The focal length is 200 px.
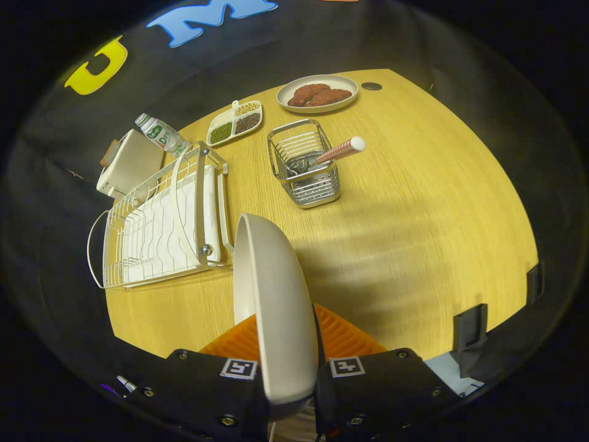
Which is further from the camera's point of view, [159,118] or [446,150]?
[159,118]

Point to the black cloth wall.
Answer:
(326, 42)

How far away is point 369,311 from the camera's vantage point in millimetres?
219

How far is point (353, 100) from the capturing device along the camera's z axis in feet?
1.243

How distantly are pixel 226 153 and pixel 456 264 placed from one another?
503 millimetres

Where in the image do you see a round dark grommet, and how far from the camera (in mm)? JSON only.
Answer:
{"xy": [372, 86], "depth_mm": 390}

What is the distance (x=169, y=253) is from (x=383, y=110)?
0.572 metres

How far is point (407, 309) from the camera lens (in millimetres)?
203

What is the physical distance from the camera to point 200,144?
1.054 ft

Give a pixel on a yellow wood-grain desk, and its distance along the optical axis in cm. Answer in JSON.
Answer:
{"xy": [419, 202], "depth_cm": 25.2}

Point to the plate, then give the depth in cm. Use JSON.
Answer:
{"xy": [278, 307], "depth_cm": 7.9}

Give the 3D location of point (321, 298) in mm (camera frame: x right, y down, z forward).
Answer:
(36, 117, 246)

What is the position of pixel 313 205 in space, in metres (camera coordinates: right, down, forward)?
(0.028, -0.027, 0.295)

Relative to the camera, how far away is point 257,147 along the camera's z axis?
397 mm

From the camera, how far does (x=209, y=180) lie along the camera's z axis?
369mm

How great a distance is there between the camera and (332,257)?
0.264m

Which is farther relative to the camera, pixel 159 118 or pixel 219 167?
pixel 159 118

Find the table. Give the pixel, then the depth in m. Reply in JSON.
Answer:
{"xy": [419, 232], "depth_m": 0.237}

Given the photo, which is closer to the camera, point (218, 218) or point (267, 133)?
point (218, 218)

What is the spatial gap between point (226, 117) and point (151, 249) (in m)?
0.443

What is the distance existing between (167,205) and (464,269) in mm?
592

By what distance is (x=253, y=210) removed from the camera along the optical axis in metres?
0.336
